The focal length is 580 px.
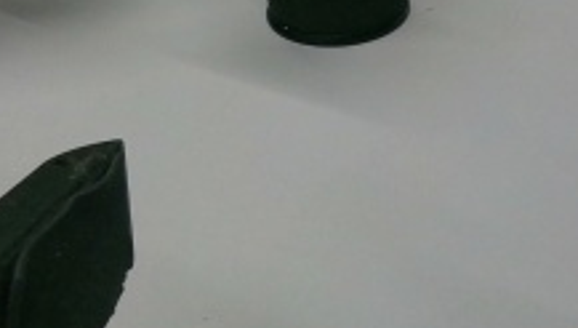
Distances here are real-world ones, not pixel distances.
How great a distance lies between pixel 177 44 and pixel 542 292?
0.752 ft

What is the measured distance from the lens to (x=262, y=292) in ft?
0.65

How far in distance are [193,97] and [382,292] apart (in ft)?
0.47

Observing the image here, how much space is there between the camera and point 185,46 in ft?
1.06

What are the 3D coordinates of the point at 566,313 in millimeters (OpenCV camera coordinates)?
(87, 47, 179)

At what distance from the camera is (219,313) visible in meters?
0.19

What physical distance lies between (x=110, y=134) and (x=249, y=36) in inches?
3.93

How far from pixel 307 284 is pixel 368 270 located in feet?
0.07

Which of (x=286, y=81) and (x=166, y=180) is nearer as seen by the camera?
(x=166, y=180)

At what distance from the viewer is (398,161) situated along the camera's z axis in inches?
9.33

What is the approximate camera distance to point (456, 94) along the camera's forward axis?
266mm

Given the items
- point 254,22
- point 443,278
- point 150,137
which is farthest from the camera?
point 254,22

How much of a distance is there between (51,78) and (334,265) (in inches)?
7.71

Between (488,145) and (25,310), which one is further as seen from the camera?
(488,145)

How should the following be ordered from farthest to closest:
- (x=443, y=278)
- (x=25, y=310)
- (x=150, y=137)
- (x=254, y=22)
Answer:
(x=254, y=22) > (x=150, y=137) > (x=443, y=278) > (x=25, y=310)

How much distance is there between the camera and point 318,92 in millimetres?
278

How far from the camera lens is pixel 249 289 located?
0.653ft

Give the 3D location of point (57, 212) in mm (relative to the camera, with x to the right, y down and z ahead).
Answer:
(-28, 6, 71)

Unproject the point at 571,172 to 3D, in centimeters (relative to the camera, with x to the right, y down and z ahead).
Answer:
(11.1, 0.3, 22.2)

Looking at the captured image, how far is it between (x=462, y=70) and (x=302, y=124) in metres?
0.09

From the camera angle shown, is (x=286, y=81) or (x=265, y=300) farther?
(x=286, y=81)

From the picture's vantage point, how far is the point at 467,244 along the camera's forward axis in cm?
20.2

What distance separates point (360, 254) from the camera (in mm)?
204
